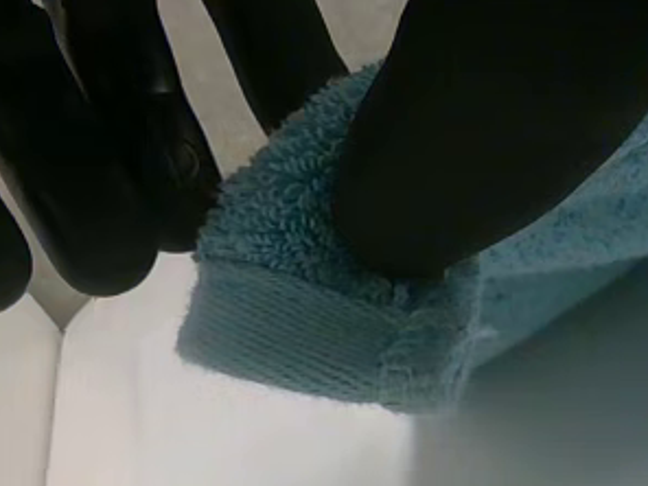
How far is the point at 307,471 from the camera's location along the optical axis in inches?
12.72

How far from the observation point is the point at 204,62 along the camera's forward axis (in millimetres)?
676

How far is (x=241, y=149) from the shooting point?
702 mm

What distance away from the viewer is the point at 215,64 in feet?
2.23

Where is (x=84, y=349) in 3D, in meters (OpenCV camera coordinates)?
(-0.175, 0.078, 0.609)

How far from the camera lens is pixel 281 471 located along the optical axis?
0.33m

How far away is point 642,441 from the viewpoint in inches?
9.54

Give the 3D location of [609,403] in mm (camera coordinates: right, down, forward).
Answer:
(82, 47, 260)

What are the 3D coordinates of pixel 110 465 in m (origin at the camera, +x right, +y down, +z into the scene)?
(-0.110, 0.115, 0.429)

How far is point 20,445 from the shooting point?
1.535 feet

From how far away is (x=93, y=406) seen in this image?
1.675 feet

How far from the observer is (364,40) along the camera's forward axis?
70.3cm
